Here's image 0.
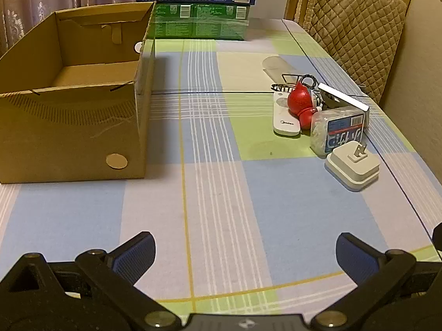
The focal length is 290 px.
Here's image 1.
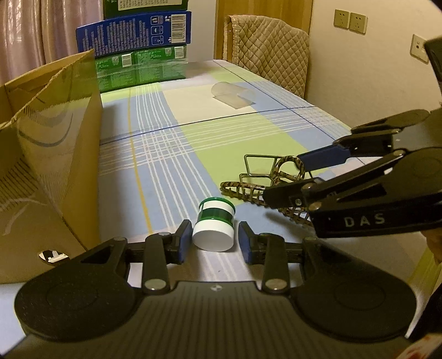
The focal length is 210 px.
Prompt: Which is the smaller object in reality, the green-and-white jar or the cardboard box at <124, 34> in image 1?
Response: green-and-white jar

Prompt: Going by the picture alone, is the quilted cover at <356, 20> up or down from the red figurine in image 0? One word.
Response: up

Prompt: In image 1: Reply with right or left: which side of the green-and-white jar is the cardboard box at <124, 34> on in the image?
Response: left

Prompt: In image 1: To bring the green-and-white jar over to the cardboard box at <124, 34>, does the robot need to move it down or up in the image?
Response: up

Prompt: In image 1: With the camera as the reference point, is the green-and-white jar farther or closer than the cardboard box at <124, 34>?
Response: closer

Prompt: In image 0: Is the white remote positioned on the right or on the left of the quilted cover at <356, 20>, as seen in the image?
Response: left

